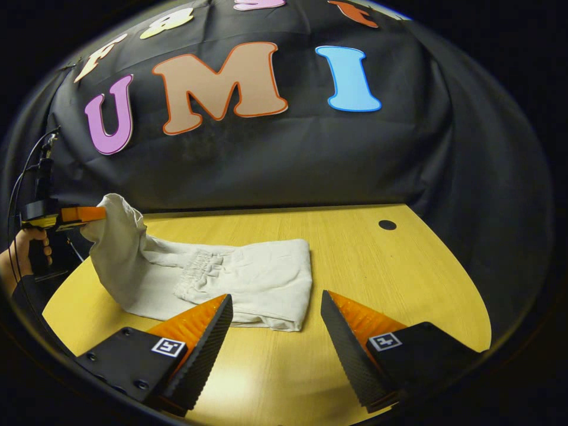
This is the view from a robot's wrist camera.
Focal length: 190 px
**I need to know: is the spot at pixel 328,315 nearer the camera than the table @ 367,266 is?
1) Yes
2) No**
1

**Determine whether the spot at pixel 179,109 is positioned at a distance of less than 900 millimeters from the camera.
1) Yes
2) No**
1

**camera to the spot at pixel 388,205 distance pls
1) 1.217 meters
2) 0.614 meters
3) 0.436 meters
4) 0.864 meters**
2

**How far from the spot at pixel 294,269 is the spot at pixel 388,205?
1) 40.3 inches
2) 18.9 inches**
2

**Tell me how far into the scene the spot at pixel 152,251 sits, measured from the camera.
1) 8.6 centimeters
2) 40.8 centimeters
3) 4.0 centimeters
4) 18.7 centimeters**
2

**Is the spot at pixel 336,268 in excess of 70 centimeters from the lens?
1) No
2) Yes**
1

